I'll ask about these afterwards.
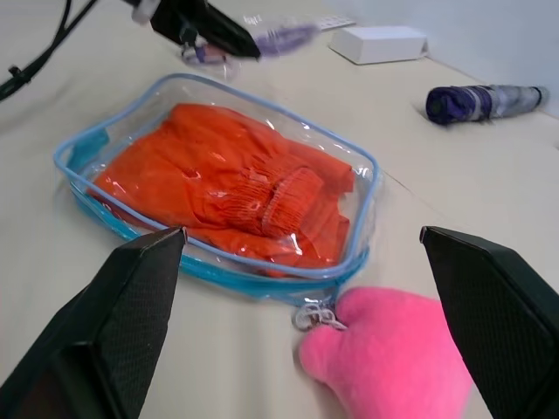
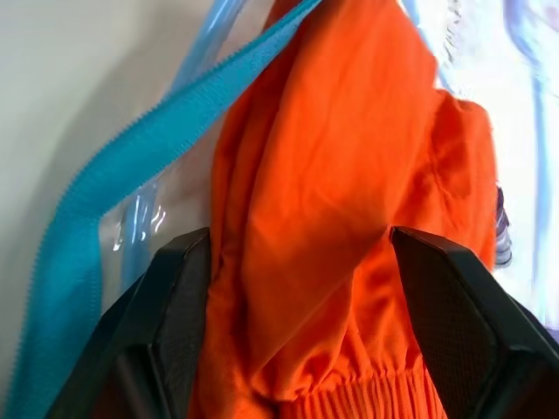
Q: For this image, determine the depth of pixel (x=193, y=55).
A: 4 inches
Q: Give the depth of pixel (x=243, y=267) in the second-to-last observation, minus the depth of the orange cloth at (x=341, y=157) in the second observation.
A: 5 inches
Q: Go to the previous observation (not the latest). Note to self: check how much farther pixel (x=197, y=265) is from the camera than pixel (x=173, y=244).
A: 5 inches
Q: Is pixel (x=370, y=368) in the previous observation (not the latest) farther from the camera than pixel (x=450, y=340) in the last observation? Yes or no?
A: yes
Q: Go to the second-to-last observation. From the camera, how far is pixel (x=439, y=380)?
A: 6 inches
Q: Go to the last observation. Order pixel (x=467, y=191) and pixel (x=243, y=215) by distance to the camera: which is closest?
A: pixel (x=243, y=215)
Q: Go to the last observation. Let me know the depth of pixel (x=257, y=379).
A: 3 inches
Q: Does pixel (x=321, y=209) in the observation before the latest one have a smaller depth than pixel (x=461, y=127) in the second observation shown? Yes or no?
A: no
